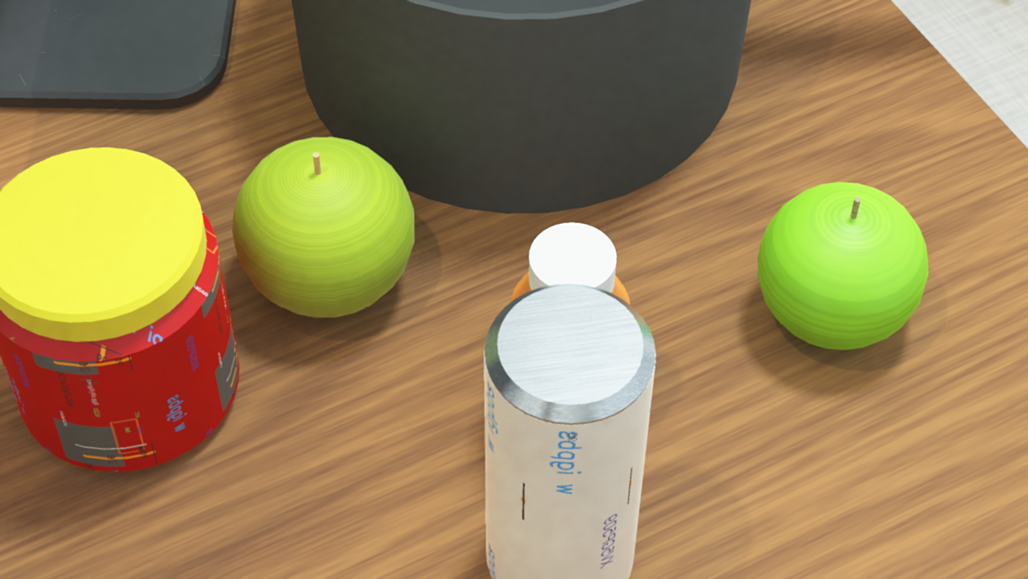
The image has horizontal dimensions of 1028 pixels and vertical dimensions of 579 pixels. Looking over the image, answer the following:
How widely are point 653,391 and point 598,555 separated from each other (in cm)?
11.0

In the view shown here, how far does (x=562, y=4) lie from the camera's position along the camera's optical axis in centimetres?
87.4

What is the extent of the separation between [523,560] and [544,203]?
0.619ft

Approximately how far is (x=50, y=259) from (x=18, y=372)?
4.8cm

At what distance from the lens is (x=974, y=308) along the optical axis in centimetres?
77.7

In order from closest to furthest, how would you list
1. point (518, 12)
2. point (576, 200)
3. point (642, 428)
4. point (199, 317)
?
point (642, 428) < point (199, 317) < point (576, 200) < point (518, 12)

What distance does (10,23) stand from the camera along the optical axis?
0.856 m

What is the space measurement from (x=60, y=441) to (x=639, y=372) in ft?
0.780

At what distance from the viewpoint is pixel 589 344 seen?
601mm

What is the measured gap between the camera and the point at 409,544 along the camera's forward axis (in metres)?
0.711

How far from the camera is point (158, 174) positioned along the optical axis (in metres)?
0.690

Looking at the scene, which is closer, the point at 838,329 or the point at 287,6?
the point at 838,329

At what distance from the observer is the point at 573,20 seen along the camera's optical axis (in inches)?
28.16

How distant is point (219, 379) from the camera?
2.358 feet

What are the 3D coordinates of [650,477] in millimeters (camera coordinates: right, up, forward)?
(51, -70, 729)

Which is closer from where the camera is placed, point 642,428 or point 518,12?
point 642,428

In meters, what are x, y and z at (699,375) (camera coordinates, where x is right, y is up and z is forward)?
(0.072, -0.033, 0.757)
